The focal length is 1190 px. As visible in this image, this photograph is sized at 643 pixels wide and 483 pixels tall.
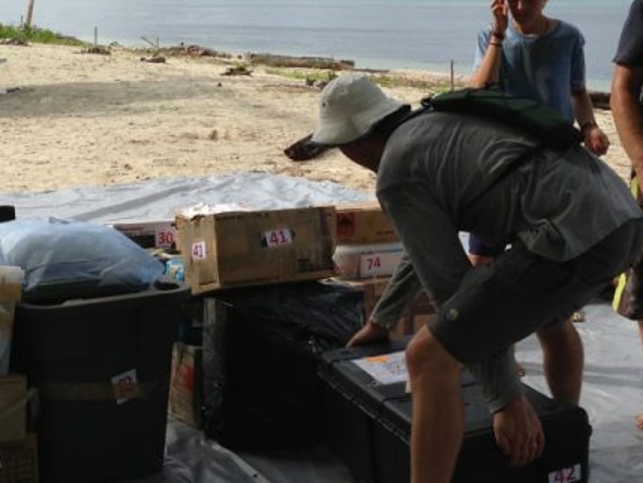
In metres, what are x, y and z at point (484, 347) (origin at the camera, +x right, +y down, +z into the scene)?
(0.36, 0.23, 2.73)

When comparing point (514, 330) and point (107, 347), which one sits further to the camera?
point (107, 347)

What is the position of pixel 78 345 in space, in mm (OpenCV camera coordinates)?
(-688, 297, 3325)

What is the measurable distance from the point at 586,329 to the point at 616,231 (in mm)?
2505

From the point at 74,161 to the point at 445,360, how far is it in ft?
24.1

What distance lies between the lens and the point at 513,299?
2.71 meters

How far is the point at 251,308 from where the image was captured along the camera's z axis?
3861mm

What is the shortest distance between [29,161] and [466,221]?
24.5ft

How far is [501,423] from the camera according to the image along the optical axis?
116 inches

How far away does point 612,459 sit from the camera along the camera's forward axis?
3894 mm

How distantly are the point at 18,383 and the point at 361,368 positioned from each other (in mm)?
999

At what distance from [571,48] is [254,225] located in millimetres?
1501

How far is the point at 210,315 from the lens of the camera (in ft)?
12.8

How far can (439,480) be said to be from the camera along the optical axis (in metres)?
2.89

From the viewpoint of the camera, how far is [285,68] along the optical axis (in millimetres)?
21453

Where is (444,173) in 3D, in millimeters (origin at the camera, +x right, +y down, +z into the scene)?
(273, -155, 2740)

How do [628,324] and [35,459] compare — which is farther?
[628,324]

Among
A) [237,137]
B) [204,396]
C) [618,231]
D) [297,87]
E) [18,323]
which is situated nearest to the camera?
[618,231]

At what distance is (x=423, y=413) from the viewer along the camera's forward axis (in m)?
2.82

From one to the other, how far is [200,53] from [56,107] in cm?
1088

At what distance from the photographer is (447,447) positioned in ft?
9.38

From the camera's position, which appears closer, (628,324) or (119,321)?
(119,321)

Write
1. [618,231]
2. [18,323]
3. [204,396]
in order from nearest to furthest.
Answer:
1. [618,231]
2. [18,323]
3. [204,396]
